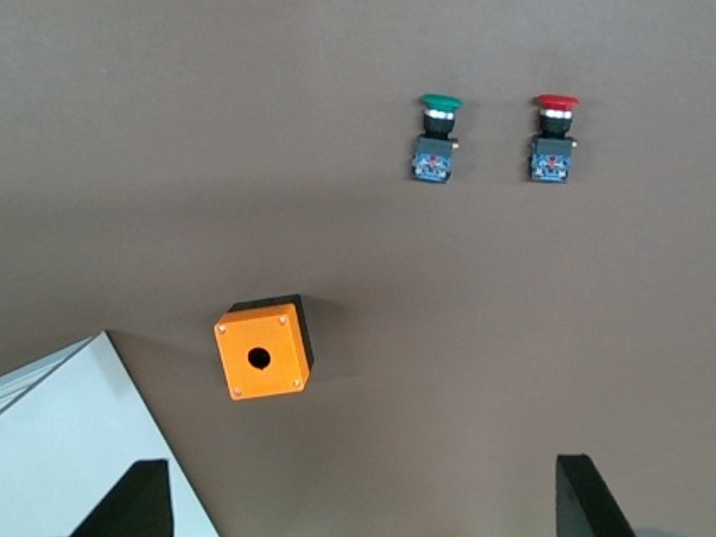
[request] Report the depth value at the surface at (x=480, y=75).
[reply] Approximately 59.6 centimetres.
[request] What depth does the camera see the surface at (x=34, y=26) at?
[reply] Approximately 63.0 centimetres.
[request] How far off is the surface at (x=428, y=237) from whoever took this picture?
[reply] Approximately 64.5 centimetres.
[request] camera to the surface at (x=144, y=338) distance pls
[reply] Approximately 70.8 centimetres.
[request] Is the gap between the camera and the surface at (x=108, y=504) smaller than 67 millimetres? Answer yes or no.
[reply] No.
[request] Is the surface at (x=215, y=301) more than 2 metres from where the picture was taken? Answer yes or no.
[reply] No.
